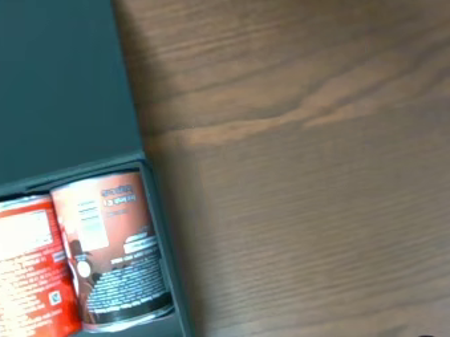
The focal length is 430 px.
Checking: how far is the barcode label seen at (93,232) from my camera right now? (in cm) roughly 28.1 cm
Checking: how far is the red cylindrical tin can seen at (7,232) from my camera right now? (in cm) roughly 28.1 cm
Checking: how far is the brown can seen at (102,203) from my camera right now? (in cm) roughly 28.0 cm
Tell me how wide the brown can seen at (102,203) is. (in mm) roughly 61 mm
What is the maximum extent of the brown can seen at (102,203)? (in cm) roughly 9.9 cm
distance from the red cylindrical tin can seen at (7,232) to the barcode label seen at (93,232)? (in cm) roughly 5.7 cm
